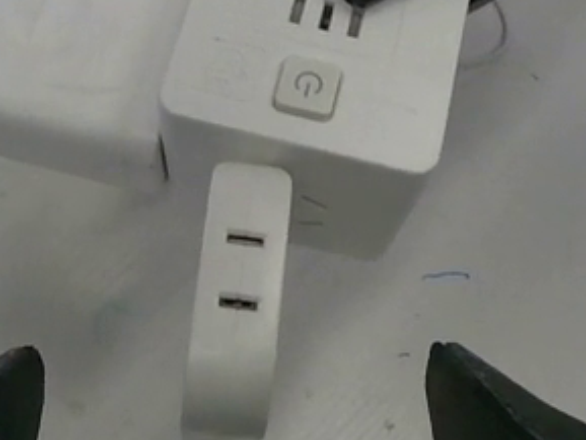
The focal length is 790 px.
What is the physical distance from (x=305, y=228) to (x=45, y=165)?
65 millimetres

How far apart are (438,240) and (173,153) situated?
0.711ft

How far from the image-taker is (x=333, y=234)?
189 mm

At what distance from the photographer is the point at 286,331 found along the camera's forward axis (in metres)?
0.324

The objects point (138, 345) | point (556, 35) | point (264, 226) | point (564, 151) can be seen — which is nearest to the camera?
point (264, 226)

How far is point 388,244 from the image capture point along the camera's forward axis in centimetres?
18.9

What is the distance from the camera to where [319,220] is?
0.184 meters

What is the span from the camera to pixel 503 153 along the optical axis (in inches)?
15.68

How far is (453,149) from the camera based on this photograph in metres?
0.389

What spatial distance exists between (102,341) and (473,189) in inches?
7.48

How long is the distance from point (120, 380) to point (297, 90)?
174 millimetres

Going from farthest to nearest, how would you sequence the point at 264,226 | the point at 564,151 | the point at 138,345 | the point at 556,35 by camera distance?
the point at 556,35
the point at 564,151
the point at 138,345
the point at 264,226

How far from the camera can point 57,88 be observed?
17.6 centimetres

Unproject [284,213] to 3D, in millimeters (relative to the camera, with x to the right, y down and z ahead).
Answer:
(-2, -1, 160)

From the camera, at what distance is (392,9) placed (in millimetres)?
170

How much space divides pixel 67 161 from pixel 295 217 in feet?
0.183

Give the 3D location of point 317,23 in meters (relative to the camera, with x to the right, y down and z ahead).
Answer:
(0.005, -0.041, 0.167)

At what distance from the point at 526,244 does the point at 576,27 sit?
15.0 cm

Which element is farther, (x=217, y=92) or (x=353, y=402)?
(x=353, y=402)

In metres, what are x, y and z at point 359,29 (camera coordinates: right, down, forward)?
(0.014, -0.040, 0.168)

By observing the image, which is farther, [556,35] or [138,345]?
[556,35]

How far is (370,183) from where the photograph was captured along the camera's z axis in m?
0.165
